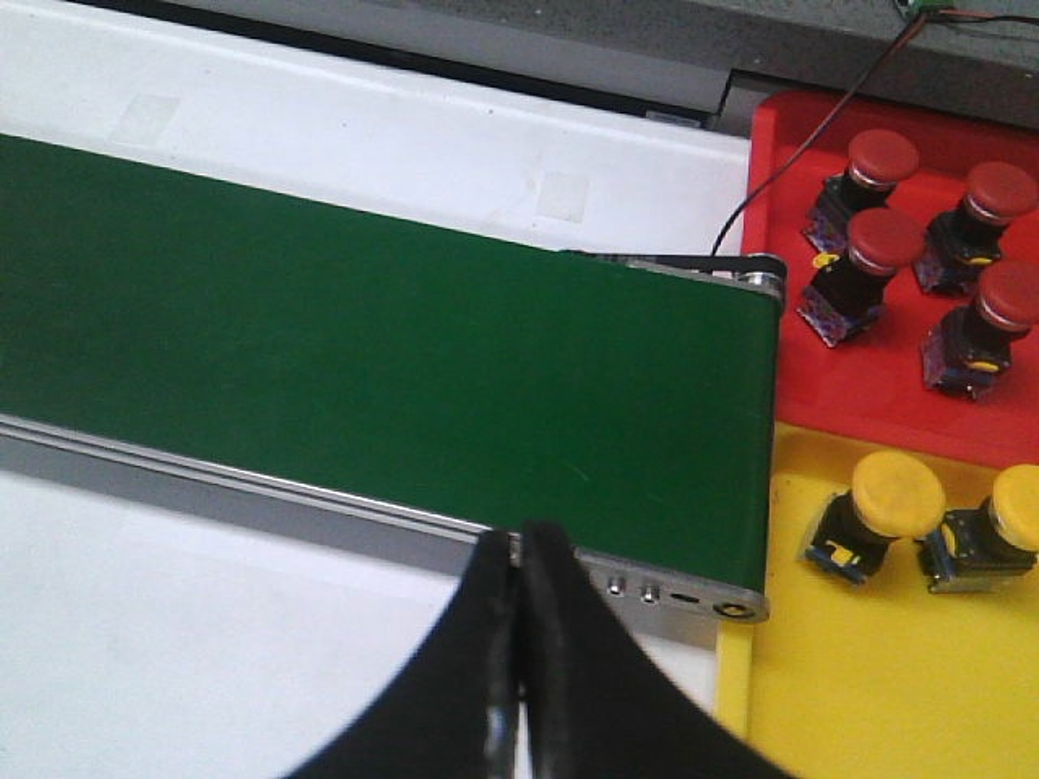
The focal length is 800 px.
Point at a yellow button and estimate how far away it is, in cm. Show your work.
Position in the image: (896, 494)
Endpoints: (853, 493), (944, 493)
Size in the image = 944 - 853 = 91 px
True size ≈ 3.6 cm
Depth = focal length × true size / size in the image = 800 × 3.6 / 91 = 31.6 cm
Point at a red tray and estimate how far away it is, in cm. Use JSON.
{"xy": [861, 388], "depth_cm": 44.4}
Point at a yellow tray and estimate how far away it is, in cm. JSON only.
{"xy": [885, 677], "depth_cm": 36.3}
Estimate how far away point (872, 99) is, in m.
0.503
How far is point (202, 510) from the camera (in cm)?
39.0
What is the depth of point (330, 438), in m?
0.337
